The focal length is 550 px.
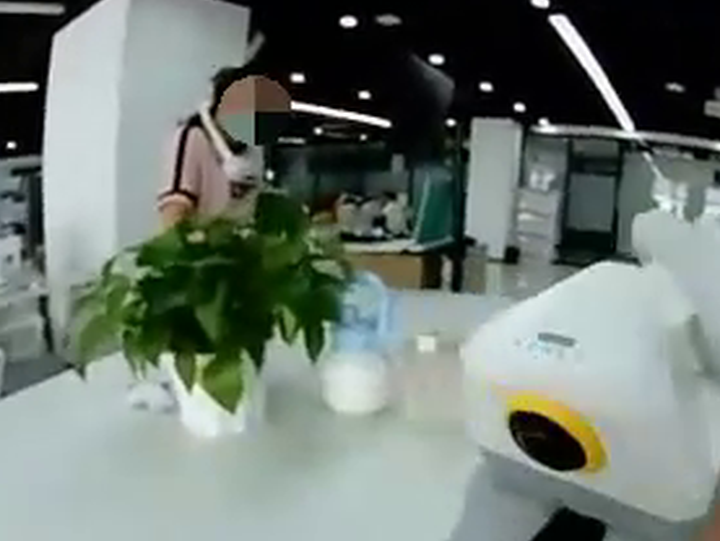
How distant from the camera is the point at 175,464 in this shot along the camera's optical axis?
67.0 centimetres

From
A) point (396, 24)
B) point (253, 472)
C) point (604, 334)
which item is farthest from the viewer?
point (396, 24)

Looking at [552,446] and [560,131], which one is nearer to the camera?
[552,446]

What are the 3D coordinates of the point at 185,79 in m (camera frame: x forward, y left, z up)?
(3.144, 1.089, 1.221)

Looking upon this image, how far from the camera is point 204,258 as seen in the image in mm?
666

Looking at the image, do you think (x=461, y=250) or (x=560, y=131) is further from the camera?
(x=560, y=131)

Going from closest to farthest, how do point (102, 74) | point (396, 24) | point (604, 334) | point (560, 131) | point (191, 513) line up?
point (604, 334) < point (191, 513) < point (102, 74) < point (396, 24) < point (560, 131)

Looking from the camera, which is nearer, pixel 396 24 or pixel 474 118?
pixel 396 24

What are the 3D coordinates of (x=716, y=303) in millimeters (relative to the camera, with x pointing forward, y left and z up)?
(103, -78, -3)

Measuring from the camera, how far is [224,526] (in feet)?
1.723

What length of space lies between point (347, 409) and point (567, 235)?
18.197ft

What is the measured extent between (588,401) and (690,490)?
34 mm

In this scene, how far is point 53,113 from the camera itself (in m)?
3.176

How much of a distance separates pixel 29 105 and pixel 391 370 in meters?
5.301

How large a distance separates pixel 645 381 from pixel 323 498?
539 mm

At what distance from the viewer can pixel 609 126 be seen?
222.15 inches

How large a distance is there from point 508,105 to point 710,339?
624.9cm

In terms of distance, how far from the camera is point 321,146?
567.5cm

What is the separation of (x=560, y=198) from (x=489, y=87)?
4.920 feet

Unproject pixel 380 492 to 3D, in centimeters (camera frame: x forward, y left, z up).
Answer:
(58.5, -2.0, -25.1)

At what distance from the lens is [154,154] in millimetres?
3050

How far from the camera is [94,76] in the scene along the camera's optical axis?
292.3 cm

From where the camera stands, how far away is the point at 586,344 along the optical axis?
0.370ft
